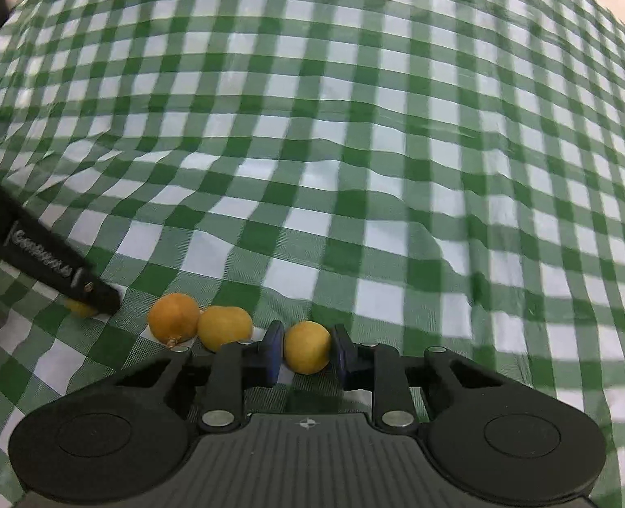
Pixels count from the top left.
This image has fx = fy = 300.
Quick one: the paler fruit at <225, 328> or the checked cloth at <353, 169>, which is farther out from the camera? Reply in plain English.
Checking the checked cloth at <353, 169> against the paler fruit at <225, 328>, the farther from the camera turns out to be the checked cloth.

Identify the one closer to the camera: the rounder fruit at <173, 318> or pixel <416, 27>. Reply in plain English.
In the comparison between the rounder fruit at <173, 318> and pixel <416, 27>, the closer to the camera is the rounder fruit at <173, 318>.

How far away does pixel <483, 56> sit from the point where this was shot? Reply in plain English.
Along the camera's viewing axis, pixel <483, 56> is 0.279 m out.

Depth check: which is nearer the camera, pixel <217, 80> or pixel <301, 283>? Reply in plain English.
When pixel <217, 80> and pixel <301, 283> are compared by distance to the camera, the closer is pixel <301, 283>.

How far is pixel <271, 129> from where the picture was taken? Reply in plain English.
Pixel <271, 129> has a depth from the camera of 0.296 m.

